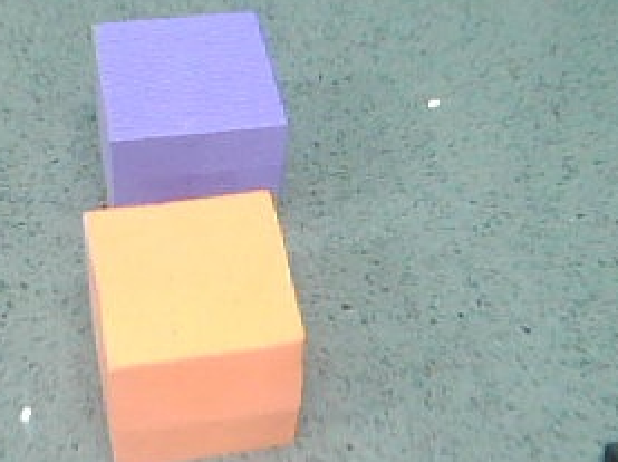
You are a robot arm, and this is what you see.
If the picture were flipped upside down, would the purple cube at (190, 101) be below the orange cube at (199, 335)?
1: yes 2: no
1: yes
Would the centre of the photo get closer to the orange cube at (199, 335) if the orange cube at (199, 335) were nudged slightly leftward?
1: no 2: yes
1: no
